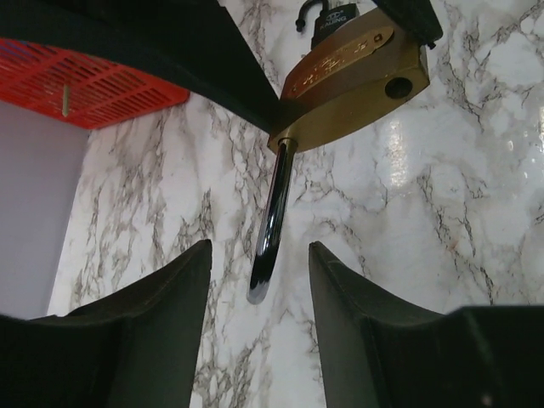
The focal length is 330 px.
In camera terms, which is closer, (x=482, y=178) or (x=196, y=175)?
(x=482, y=178)

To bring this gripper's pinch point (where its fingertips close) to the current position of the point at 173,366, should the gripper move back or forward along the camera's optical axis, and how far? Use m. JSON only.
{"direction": "back", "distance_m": 0.056}

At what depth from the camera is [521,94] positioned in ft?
0.958

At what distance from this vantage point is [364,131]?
358 millimetres

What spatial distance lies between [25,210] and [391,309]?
2.139 ft

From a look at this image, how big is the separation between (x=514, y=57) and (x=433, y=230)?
0.177 meters

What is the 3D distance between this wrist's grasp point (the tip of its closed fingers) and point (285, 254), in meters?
0.220

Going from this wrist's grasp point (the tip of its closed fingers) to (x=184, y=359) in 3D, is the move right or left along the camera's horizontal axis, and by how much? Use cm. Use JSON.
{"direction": "left", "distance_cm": 2.2}

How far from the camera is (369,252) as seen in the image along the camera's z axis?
1.054ft

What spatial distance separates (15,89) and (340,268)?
578 millimetres

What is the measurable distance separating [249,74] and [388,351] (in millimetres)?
129

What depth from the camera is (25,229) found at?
0.550 metres

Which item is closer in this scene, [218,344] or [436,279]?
[436,279]

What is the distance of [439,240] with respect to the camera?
294mm

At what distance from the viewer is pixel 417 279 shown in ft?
0.966

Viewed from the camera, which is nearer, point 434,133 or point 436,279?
point 436,279

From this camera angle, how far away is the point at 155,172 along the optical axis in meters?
0.514

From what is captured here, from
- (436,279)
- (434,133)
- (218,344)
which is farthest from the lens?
(218,344)

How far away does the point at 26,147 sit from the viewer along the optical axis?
558mm

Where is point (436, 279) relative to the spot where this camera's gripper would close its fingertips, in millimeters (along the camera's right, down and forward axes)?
(147, 43, 138)

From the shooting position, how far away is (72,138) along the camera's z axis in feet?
2.040

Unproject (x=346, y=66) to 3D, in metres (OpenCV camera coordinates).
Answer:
(0.026, -0.052, 0.122)

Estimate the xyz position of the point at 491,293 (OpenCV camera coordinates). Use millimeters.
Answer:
(175, 69, 265)

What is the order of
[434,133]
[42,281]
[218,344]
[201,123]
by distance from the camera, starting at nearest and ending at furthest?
[434,133] < [218,344] < [201,123] < [42,281]

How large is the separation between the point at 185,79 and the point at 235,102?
21 mm

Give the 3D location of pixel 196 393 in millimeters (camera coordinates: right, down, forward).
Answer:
(-88, 210, 375)

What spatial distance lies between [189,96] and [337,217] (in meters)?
0.321
